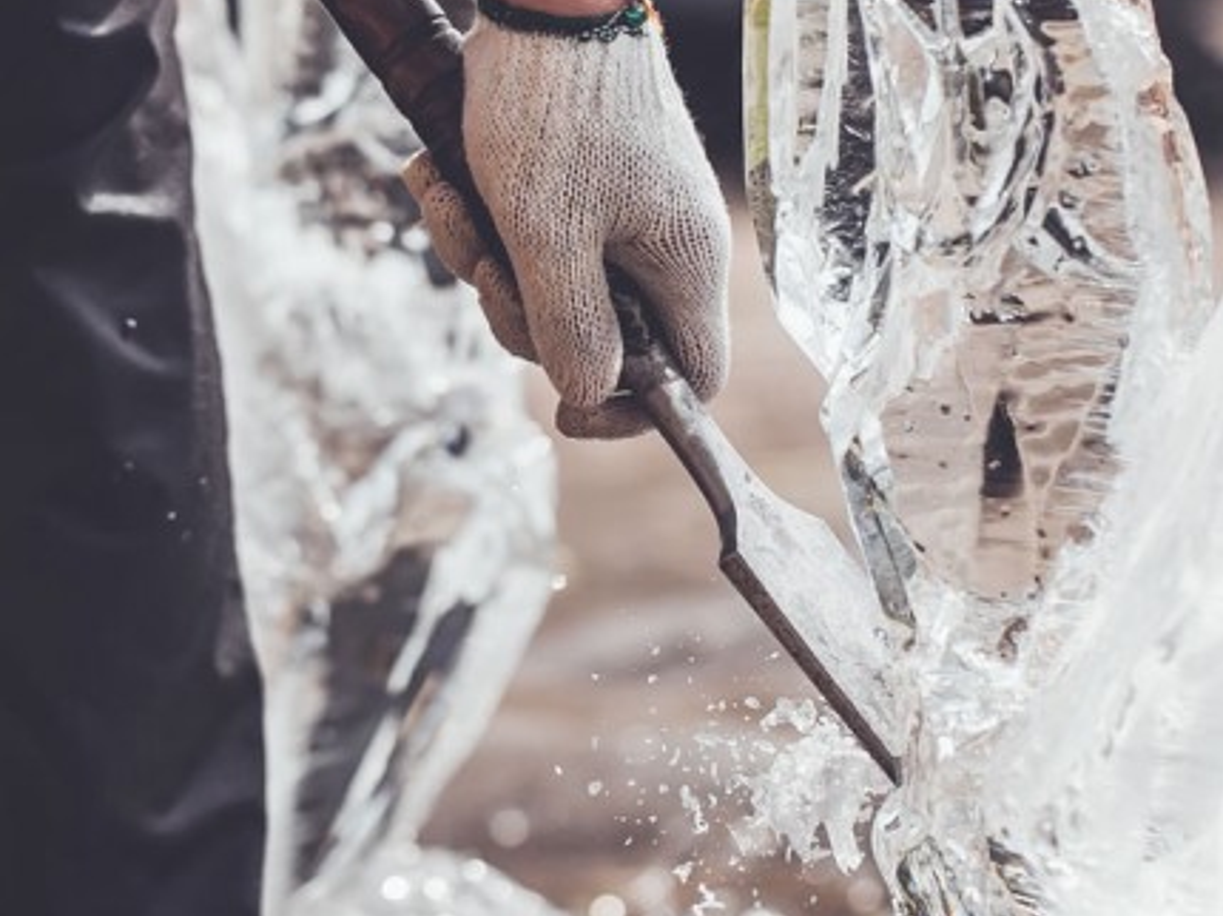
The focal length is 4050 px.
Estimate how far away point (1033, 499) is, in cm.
134.2
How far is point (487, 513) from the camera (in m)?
2.159
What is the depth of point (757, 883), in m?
2.085
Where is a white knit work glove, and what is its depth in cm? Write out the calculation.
Location: (584, 211)
Opposite edges: (524, 15), (647, 425)
Span in the image = sqrt((647 - 524)^2 + (425 - 15)^2) = 428 px
Actual span ≈ 15.4 cm
Depth = focal length * actual span / span in the image = 4050 * 15.4 / 428 = 145.7 cm
